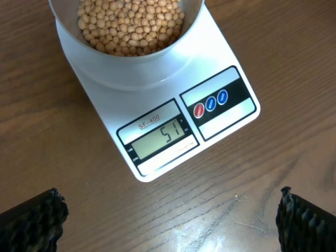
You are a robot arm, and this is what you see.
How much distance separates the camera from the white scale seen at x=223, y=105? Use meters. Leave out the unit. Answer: 0.237
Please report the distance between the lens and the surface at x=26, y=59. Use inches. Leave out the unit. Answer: 9.6
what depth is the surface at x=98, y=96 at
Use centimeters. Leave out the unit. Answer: 22.3
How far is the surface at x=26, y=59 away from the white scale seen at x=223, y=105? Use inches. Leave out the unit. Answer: 8.5
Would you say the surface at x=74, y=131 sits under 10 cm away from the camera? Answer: no
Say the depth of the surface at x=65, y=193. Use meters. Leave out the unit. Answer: 0.237
